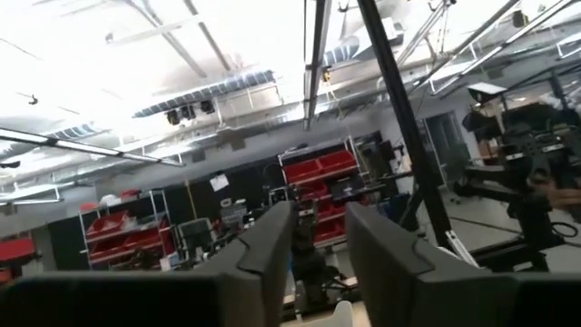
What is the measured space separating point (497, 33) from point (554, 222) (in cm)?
487.4

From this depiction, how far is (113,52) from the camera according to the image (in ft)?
10.443

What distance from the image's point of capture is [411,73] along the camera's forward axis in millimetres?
4739

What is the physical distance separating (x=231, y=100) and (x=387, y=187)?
2645 millimetres

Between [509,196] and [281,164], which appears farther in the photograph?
[281,164]

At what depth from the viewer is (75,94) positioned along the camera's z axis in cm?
353.7

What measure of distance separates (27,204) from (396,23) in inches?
234.88

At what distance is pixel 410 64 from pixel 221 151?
10.971ft

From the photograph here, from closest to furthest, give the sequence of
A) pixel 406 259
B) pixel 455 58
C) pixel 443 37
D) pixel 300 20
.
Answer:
1. pixel 406 259
2. pixel 300 20
3. pixel 443 37
4. pixel 455 58

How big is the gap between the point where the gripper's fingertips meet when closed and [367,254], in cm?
2.7

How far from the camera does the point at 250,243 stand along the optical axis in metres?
0.072

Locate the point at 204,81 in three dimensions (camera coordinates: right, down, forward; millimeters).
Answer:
(-1219, -1171, 4049)

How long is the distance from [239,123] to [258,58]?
3.421 ft

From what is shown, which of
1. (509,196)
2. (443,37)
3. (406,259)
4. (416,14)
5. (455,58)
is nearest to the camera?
(406,259)

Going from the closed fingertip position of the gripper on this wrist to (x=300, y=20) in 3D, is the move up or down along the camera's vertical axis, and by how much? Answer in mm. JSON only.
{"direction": "up", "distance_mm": 1743}

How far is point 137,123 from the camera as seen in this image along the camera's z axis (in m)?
4.378

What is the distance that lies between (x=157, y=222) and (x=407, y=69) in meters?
4.604

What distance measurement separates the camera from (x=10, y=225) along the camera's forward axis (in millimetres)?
4347

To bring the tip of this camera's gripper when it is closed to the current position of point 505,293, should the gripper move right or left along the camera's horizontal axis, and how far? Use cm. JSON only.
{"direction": "right", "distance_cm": 1.8}

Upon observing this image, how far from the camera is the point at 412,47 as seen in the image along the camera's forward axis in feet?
14.114

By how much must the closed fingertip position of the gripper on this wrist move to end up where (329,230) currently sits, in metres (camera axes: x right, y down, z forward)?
(0.504, 0.893, 4.075)

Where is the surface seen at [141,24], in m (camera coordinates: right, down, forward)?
(-1.576, -1.474, 3.021)

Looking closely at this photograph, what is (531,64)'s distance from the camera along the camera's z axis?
180.61 inches

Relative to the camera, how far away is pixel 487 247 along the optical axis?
0.801 m

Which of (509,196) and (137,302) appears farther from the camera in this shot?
(509,196)

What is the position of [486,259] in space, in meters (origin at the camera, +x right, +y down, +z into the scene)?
(0.490, 0.236, 0.738)

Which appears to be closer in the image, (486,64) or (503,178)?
(503,178)
